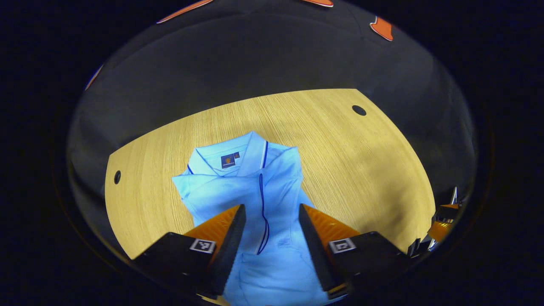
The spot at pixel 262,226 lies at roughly 0.195 m from the camera.
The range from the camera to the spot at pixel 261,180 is 0.239 m.
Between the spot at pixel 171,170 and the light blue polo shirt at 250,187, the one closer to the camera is the light blue polo shirt at 250,187.
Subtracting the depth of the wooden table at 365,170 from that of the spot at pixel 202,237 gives -0.180 m.
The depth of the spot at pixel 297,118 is 0.339 m.
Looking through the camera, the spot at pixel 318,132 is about 0.315 m away.
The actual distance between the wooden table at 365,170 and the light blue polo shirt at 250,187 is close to 0.255 m.
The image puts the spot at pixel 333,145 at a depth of 0.293 m.
